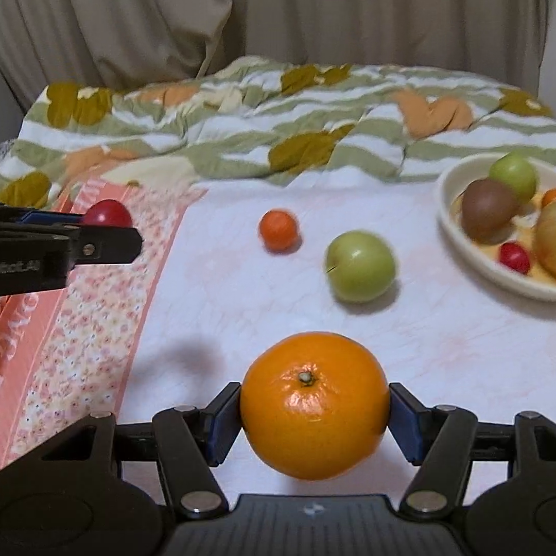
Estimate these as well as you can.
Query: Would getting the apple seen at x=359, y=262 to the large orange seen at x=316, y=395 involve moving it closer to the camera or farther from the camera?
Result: closer
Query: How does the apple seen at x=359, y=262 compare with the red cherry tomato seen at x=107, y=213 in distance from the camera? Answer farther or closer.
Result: farther
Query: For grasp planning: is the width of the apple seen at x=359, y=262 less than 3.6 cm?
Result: nope
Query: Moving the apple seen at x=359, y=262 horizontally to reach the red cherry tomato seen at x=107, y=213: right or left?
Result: left
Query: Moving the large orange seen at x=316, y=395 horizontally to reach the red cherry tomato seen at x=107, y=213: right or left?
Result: left
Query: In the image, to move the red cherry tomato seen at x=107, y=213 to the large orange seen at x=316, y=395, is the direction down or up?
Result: down
